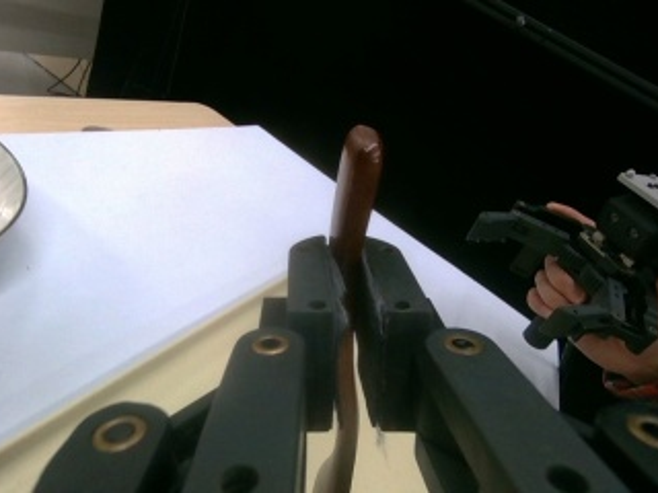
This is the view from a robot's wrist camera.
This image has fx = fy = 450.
**Question:** How far away from the viewer does point [134, 130] sit (m)?
**Answer:** Around 0.453 m.

**Question:** i need the depth for point [632, 220]
Give it in m.
**Answer:** The camera is 0.339 m from point [632, 220].

**Question:** Does the camera see point [303, 206] from a shorter distance than point [622, 220]?
**Answer:** Nope.

